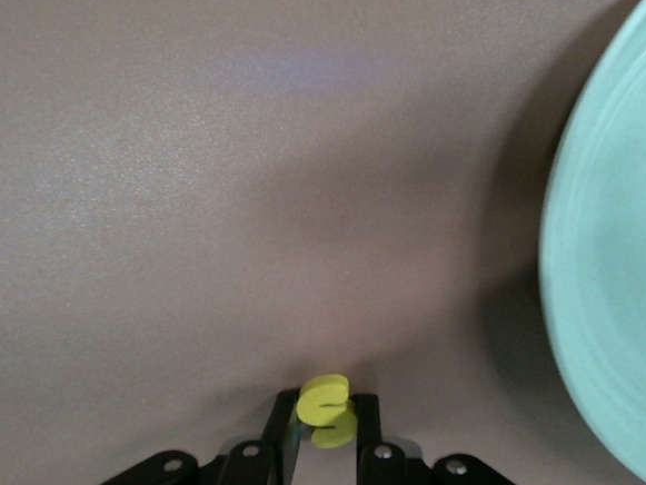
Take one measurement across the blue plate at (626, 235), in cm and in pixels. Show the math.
True size ≈ 12.9 cm
Opposite edges: (625, 25), (625, 464)
Apparent size = 464 - 25 = 439 px
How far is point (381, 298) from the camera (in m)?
0.148
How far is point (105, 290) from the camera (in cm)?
14.5
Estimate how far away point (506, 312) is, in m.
0.150
